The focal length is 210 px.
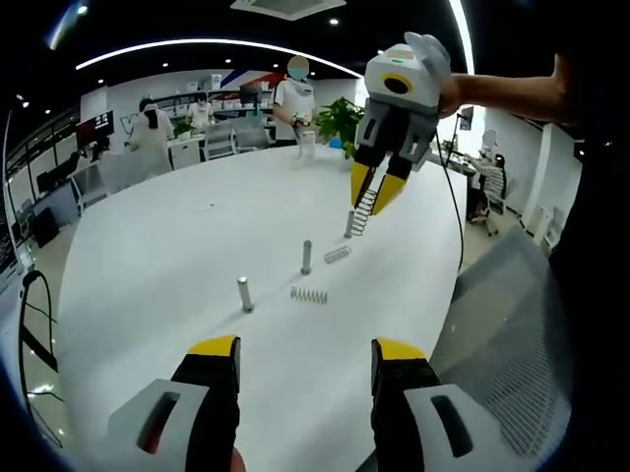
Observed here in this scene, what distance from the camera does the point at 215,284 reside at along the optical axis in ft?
0.977

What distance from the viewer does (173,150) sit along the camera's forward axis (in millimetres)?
2136

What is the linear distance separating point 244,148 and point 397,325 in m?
2.212

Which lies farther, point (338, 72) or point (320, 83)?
point (320, 83)

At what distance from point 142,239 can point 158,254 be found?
0.103m

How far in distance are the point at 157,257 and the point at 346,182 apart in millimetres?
647

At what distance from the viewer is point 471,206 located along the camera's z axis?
2460 millimetres

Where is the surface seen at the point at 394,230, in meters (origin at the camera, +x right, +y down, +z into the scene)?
(0.202, -0.035, 0.468)

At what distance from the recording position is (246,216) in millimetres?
478

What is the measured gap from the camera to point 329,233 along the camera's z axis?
1.436ft

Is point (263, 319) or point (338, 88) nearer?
point (263, 319)

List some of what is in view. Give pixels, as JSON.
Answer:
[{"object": "held spring", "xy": [364, 208]}]

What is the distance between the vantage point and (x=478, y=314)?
0.827 feet

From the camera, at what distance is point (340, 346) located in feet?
0.758

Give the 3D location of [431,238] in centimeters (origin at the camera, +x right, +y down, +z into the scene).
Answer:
(30.2, -1.7, 45.2)

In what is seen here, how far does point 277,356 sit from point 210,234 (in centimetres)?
30.2

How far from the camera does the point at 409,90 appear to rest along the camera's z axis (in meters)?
0.135

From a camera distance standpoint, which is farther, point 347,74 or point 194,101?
point 347,74
